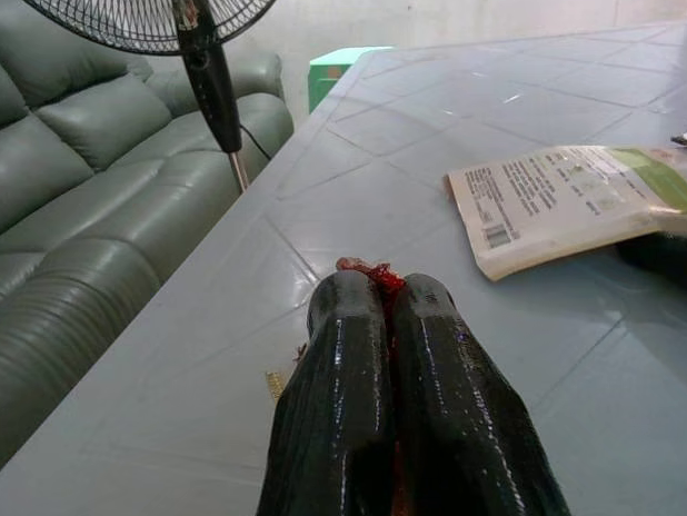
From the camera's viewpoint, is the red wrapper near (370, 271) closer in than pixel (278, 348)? Yes.
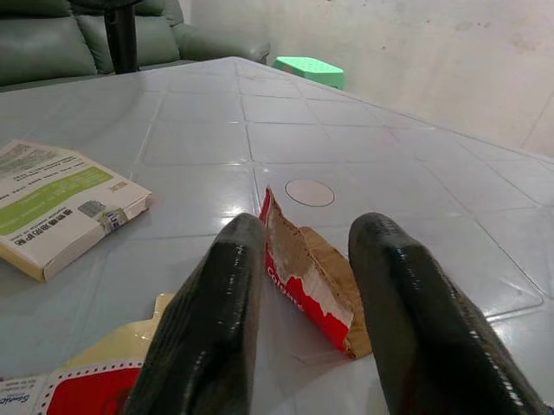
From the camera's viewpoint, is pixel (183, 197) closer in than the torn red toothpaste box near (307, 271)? No.
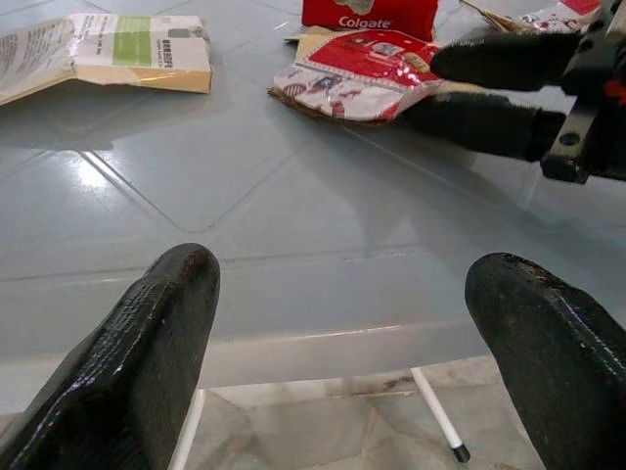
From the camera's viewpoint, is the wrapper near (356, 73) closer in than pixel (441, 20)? Yes.
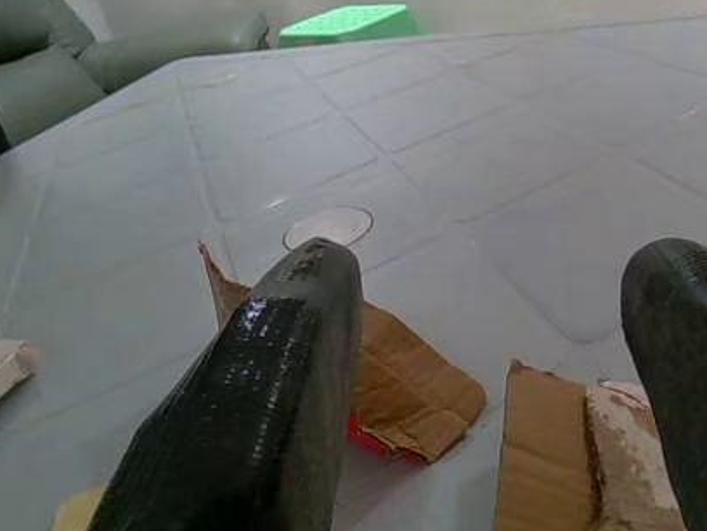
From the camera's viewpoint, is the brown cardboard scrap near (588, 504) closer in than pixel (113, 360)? Yes.
